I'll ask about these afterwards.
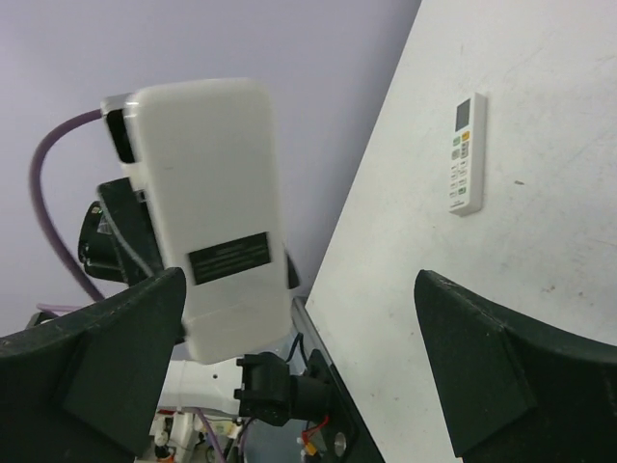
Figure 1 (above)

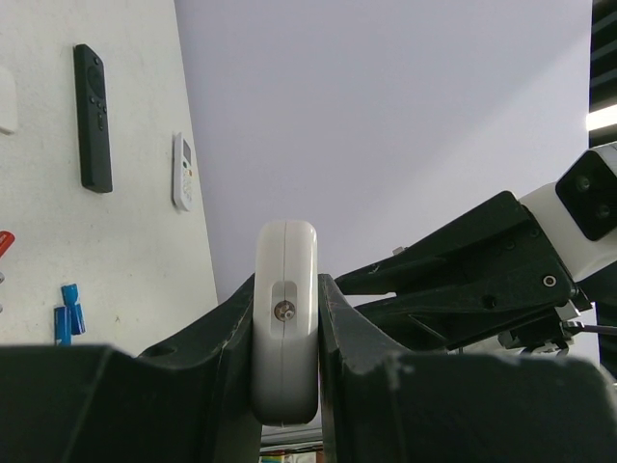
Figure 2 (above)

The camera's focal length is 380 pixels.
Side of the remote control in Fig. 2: left.
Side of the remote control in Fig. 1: right.
